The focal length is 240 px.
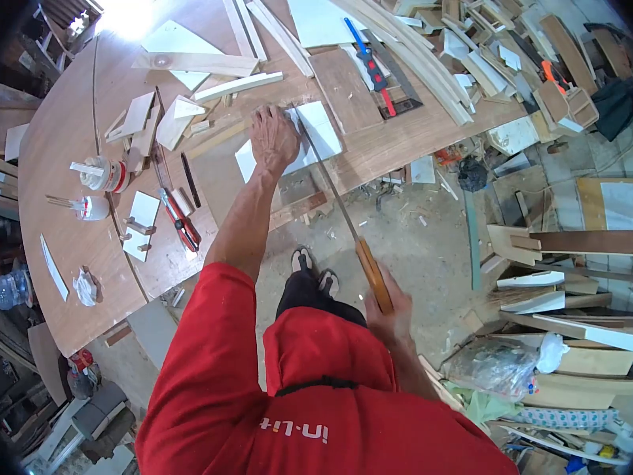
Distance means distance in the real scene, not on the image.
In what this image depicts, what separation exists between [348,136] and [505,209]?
1545mm

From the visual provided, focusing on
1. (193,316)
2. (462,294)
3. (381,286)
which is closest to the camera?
(193,316)

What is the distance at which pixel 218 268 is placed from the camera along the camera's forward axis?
0.254m

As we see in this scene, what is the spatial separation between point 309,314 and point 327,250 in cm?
70.2

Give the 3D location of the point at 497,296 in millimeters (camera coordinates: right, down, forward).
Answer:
(1235, 395, 1293)

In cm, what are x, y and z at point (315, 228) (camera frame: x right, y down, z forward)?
(-0.4, -4.5, 127.6)

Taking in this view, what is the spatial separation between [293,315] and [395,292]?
1.026 feet

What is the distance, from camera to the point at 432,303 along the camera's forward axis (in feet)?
4.320

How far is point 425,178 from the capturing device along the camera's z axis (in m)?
1.180

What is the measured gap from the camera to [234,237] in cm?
28.3

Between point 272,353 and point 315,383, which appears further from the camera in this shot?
point 272,353

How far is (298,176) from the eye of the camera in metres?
0.469

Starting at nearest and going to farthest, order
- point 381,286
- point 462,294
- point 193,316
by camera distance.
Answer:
1. point 193,316
2. point 381,286
3. point 462,294

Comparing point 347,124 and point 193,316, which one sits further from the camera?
point 347,124

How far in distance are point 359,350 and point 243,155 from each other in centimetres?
45.6

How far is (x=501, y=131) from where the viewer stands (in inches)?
19.10

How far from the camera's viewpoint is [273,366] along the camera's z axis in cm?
44.3

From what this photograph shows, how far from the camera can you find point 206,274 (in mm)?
251

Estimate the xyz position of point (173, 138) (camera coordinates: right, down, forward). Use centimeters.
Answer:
(-33.0, -23.1, 45.8)

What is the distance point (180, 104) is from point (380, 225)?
1.086 meters

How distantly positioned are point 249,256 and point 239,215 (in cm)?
5.7

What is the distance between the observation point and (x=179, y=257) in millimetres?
493
